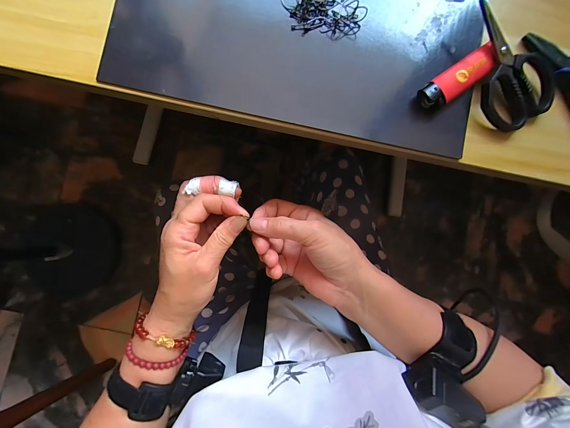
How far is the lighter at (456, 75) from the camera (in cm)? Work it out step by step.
Opposite edges: (420, 105), (495, 53)
Real size ≈ 7.4 cm
Size in the image = √((495 - 420)² + (105 - 53)²) = 91 px
Focal length ≈ 260 px
Depth = focal length · real size / size in the image = 260 · 7.4 / 91 = 21.1 cm
